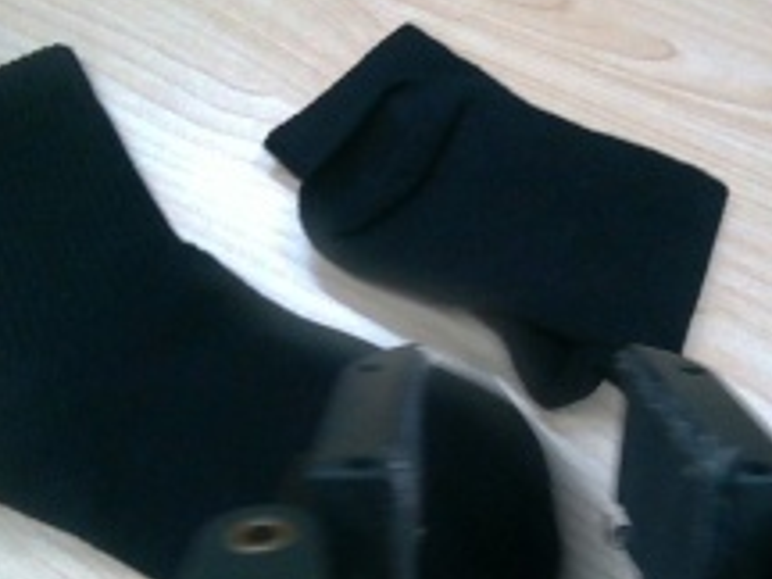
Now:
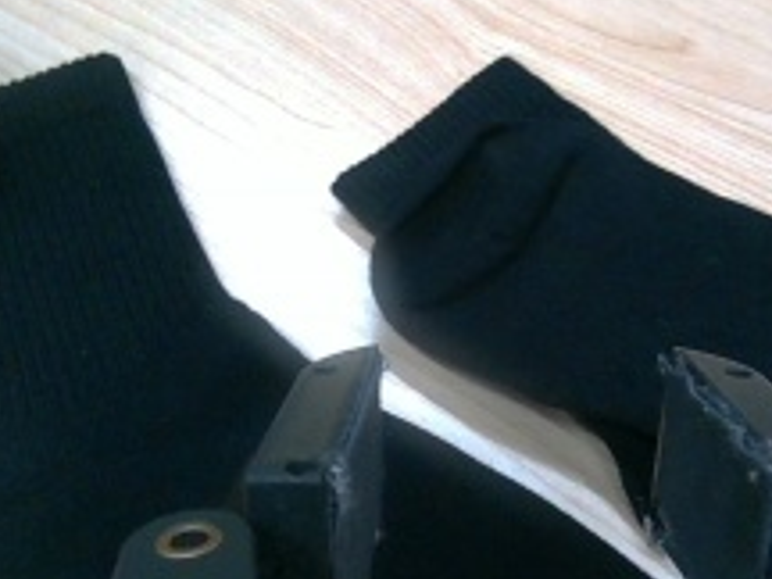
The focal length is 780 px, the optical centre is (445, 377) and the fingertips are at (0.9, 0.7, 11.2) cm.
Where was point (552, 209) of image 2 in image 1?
[448, 148]
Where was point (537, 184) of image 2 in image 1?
[435, 128]
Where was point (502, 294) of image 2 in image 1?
[408, 220]
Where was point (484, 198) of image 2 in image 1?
[391, 143]
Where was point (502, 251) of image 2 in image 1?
[408, 186]
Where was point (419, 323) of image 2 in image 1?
[342, 248]
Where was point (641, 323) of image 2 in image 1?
[526, 237]
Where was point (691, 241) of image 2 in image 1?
[568, 169]
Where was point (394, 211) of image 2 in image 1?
[316, 159]
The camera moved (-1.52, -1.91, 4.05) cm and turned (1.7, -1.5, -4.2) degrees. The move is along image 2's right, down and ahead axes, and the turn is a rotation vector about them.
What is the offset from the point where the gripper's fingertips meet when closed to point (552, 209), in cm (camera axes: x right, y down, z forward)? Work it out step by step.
In image 1: (448, 148)
Lens distortion: small
With the camera's turn undone = (448, 148) rotated by (-1.7, 1.5, 4.2) degrees = (484, 174)
Shift in x = 484 - 552 = -68 px
Pixels from centre = 484 - 445 = 39 px
Depth = (focal length · move right - pixels from centre · move ahead) / shift = (780 · (-1.52) - 39 · 4.05) / (-68) = (-1185.6 - 157.95) / (-68) = -1343.55 / (-68) = 19.8 cm
Right of the camera = (x - centre x) · depth / focal length = (552 - 445) · 19.8 / 780 = 2.7 cm
Down from the camera = (y - centre y) · depth / focal length = (209 - 377) · 19.8 / 780 = -4.3 cm
From the fingertips = (right, down, depth) - fingertips = (2.7, -4.3, 19.8) - (0.9, 0.7, 11.2) = (1.8, -5.0, 8.6) cm
Between the fingers? no
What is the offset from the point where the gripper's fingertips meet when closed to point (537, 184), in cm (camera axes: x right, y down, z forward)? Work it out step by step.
In image 1: (435, 128)
Lens distortion: small
With the camera's turn undone = (435, 128) rotated by (-1.7, 1.5, 4.2) degrees = (473, 154)
Shift in x = 473 - 537 = -64 px
Pixels from centre = 473 - 445 = 28 px
Depth = (focal length · move right - pixels from centre · move ahead) / shift = (780 · (-1.52) - 28 · 4.05) / (-64) = (-1185.6 - 113.4) / (-64) = -1299 / (-64) = 20.3 cm
Right of the camera = (x - centre x) · depth / focal length = (537 - 445) · 20.3 / 780 = 2.4 cm
Down from the camera = (y - centre y) · depth / focal length = (184 - 377) · 20.3 / 780 = -5.0 cm
From the fingertips = (right, down, depth) - fingertips = (2.4, -5.0, 20.3) - (0.9, 0.7, 11.2) = (1.5, -5.7, 9.1) cm
Between the fingers? no
